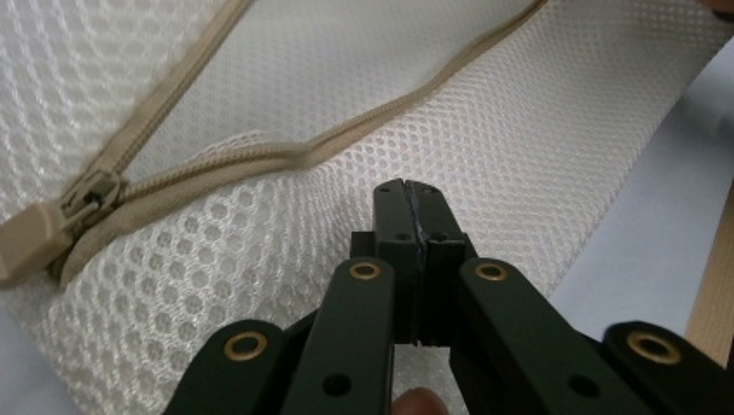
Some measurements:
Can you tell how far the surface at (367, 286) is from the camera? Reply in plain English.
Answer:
7.0 centimetres from the camera.
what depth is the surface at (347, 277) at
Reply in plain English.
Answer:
Somewhere near 7.2 centimetres.
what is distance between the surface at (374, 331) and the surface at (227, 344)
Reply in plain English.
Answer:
I get 2.4 centimetres.
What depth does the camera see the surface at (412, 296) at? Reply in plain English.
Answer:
About 8.5 centimetres from the camera.
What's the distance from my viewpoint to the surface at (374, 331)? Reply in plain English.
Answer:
6.1 centimetres, roughly.
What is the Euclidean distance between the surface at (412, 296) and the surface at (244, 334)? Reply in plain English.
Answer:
Roughly 3.8 centimetres in a straight line.
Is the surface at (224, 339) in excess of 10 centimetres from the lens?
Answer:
no
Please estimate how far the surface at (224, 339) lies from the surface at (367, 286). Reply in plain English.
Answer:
Best guess: 2.6 centimetres.
